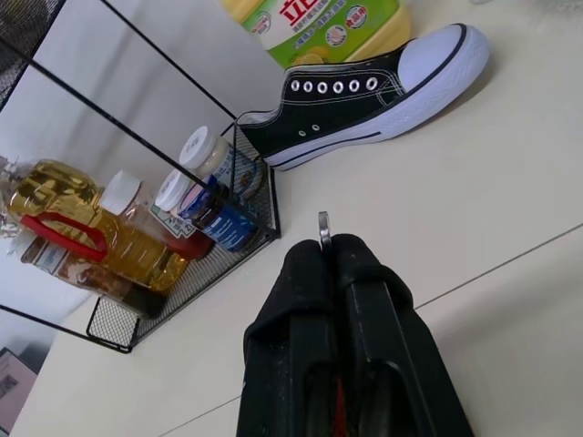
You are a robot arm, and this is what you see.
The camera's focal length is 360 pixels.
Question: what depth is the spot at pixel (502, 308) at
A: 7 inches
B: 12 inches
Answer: A

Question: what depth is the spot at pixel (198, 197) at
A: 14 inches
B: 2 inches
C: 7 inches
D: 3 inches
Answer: A

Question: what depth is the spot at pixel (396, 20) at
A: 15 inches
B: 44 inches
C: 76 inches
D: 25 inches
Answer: A

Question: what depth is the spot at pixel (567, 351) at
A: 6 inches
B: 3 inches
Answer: A

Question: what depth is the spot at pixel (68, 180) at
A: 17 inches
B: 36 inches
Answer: A

